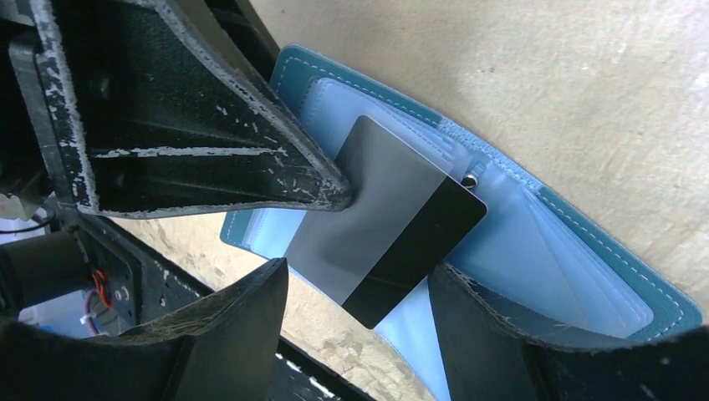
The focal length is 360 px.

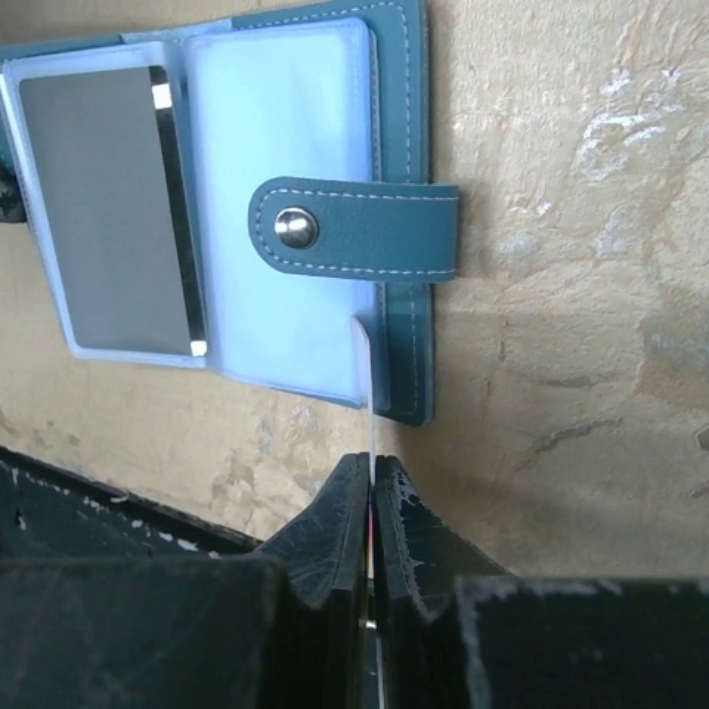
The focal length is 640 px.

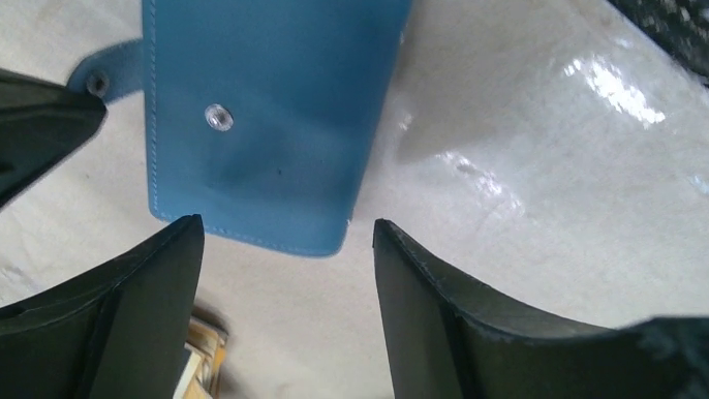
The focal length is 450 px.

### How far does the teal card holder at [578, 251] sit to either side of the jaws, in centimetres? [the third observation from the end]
right 7.3 centimetres

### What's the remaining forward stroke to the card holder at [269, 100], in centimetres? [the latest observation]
2.3 centimetres

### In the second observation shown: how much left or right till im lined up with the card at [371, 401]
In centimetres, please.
left 0.1 centimetres

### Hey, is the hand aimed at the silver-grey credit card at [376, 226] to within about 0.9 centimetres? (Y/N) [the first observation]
N

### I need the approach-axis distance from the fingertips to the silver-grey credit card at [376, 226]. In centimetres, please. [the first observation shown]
0.6 centimetres

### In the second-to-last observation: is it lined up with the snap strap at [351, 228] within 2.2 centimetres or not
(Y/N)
N

